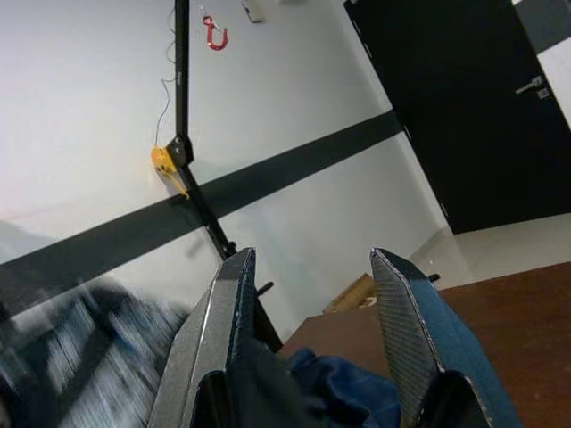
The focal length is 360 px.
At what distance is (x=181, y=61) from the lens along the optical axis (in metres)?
1.346

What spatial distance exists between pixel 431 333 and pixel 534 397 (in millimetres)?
311

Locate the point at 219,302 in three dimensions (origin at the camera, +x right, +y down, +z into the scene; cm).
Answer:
(-1.5, 2.2, 8.3)

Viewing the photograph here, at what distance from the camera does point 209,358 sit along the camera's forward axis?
7.0cm

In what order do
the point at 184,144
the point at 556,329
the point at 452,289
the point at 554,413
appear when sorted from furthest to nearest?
the point at 184,144 > the point at 452,289 > the point at 556,329 > the point at 554,413

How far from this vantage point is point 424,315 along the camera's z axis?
0.077 meters

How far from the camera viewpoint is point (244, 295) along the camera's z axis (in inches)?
3.53

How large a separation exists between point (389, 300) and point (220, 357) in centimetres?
4.8

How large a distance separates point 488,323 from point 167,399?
0.448 metres

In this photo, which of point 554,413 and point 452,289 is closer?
point 554,413

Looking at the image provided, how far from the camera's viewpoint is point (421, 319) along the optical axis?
3.01 inches

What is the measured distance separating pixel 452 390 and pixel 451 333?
1.1 centimetres

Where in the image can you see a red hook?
[211,37]

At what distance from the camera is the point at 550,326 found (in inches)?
14.39

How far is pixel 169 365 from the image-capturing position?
74 millimetres

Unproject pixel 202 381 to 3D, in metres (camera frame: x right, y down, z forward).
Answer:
(-0.015, 0.032, 0.067)

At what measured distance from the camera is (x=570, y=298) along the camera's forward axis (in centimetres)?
39.3
